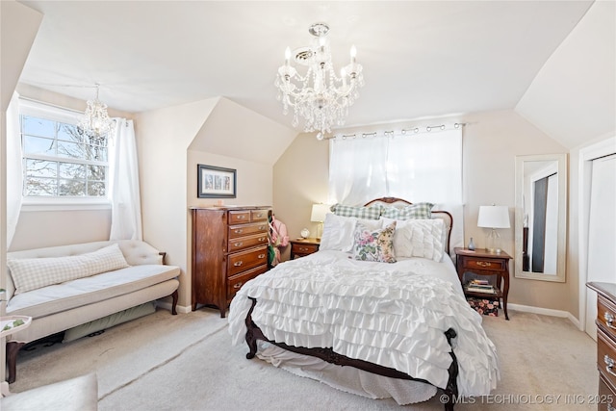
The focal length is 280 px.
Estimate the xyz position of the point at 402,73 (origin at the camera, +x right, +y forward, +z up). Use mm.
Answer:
(861, 2506, 1198)

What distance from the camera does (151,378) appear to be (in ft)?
6.66

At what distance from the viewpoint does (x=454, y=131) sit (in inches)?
144

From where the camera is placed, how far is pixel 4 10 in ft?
5.25

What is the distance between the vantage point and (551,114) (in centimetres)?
283

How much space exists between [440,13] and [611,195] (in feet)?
7.76

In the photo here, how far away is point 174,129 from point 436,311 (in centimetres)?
335

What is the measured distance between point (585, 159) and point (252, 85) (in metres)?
3.46

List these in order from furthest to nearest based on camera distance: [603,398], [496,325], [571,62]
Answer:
[496,325]
[571,62]
[603,398]

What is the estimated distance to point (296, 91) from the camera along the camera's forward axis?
9.98 feet

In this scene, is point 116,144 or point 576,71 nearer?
point 576,71

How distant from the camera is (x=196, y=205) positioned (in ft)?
11.3

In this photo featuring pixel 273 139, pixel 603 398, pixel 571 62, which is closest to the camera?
pixel 603 398

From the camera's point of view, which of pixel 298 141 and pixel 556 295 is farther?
pixel 298 141

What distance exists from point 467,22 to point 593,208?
7.92ft

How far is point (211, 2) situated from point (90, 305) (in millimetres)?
2627

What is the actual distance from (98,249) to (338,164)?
3302mm

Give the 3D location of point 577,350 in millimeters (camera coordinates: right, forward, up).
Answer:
(2389, 2449, -1291)

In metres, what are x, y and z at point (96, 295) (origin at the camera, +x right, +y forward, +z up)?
(-1.90, 2.49, -0.81)

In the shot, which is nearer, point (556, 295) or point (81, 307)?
point (81, 307)

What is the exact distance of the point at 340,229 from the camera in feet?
11.4

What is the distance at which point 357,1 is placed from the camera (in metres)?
1.59

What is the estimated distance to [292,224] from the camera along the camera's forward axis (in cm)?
475
